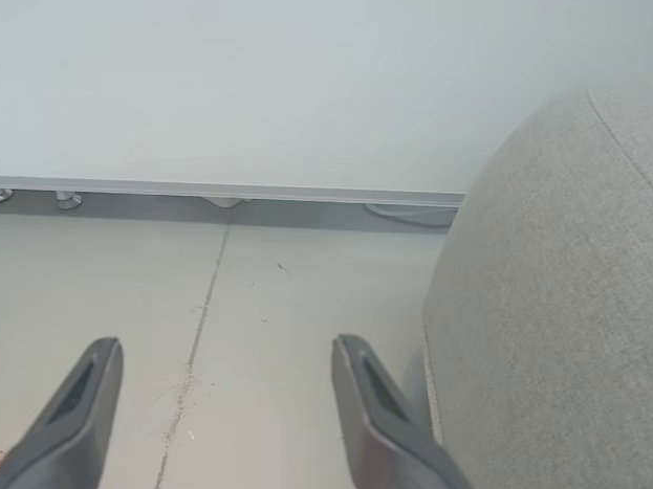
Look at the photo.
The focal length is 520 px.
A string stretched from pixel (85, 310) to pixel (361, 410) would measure 558 mm.
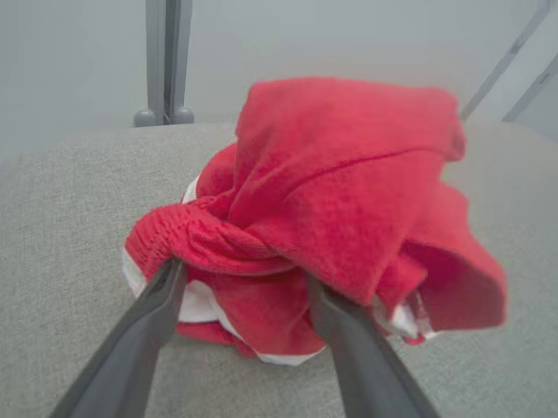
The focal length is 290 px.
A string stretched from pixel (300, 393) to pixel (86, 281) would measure 118 mm.
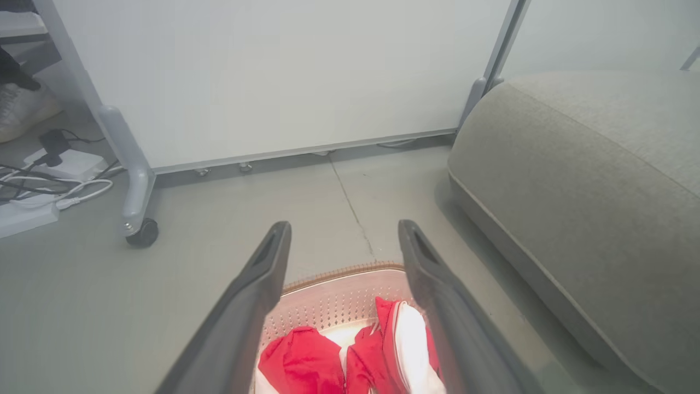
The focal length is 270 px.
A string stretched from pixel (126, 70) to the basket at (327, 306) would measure 547 mm.
